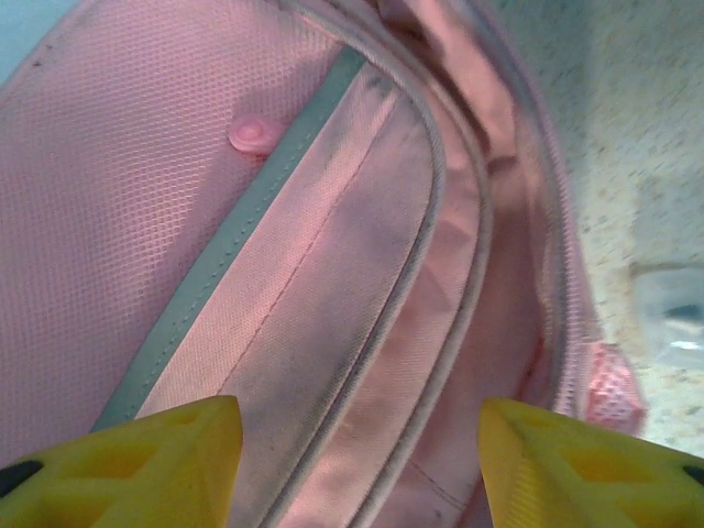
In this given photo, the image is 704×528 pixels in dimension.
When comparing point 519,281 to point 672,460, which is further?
point 519,281

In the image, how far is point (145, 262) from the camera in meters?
0.134

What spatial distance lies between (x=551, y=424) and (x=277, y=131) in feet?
0.369

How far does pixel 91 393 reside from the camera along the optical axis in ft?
0.422

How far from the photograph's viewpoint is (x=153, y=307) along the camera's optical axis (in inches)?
5.16

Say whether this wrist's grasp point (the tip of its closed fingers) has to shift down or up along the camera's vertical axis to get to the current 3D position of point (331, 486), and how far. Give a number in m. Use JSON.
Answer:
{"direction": "down", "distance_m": 0.039}

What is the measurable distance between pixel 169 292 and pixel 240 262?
0.024 metres

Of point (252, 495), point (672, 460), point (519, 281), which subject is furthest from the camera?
point (519, 281)

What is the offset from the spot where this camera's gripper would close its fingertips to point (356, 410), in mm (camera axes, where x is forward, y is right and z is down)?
(47, 0, 14)

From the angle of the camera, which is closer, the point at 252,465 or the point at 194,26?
the point at 252,465

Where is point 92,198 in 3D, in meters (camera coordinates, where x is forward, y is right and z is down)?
(0.137, -0.084, -0.021)

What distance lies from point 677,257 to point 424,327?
15.2cm

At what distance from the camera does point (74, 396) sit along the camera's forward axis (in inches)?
5.06

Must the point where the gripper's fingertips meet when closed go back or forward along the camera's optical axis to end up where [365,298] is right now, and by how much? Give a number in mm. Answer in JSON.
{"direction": "forward", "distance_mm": 33}

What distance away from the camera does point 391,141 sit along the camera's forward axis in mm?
135

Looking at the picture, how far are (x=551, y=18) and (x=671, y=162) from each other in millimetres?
98

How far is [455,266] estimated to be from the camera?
0.486ft

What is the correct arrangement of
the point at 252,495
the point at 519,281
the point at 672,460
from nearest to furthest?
the point at 672,460 → the point at 252,495 → the point at 519,281

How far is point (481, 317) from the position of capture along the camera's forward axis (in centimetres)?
14.8

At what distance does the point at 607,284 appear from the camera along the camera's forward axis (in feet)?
0.673

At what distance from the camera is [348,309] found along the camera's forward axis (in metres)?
0.126

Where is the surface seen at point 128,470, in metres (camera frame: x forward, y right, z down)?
(0.071, -0.038, 0.035)

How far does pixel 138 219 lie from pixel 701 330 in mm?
232

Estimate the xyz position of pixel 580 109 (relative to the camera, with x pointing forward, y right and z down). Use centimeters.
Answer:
(21.9, 11.8, -7.9)

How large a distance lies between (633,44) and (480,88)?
0.140m

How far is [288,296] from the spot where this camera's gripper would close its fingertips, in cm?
4.8

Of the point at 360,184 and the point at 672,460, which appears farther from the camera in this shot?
the point at 360,184
